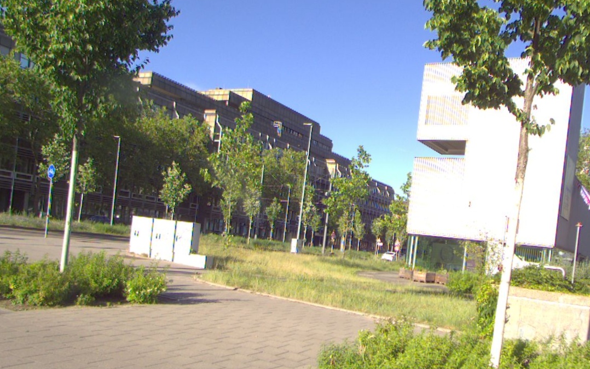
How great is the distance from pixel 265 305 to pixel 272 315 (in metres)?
1.01

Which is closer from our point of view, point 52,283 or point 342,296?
point 52,283

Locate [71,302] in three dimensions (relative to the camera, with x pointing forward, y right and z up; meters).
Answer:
(8.35, -3.30, -1.72)

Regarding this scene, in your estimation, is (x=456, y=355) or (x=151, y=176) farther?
(x=151, y=176)

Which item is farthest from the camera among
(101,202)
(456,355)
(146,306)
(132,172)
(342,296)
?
(101,202)

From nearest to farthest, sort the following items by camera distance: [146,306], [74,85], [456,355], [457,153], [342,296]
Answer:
[456,355] → [146,306] → [74,85] → [342,296] → [457,153]

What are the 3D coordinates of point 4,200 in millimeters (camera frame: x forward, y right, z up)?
(73876, -36651, -2330)

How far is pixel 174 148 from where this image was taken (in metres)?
77.5

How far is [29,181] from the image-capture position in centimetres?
7179

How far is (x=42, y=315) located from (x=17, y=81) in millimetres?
55454

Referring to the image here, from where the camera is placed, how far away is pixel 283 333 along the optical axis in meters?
7.40

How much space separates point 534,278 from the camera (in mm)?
9194

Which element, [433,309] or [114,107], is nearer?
[114,107]

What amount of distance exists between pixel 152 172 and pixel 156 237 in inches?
2141

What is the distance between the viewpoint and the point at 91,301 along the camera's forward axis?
8.13 m

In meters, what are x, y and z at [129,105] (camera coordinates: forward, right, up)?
(9.65, -2.71, 1.23)

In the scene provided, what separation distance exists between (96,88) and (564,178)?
28.5 metres

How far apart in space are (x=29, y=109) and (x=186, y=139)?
755 inches

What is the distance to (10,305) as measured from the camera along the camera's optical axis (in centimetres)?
789

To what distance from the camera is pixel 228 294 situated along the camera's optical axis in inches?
439

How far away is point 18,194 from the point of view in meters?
72.9

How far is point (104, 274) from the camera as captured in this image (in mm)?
8823

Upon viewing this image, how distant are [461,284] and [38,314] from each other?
19.1 m
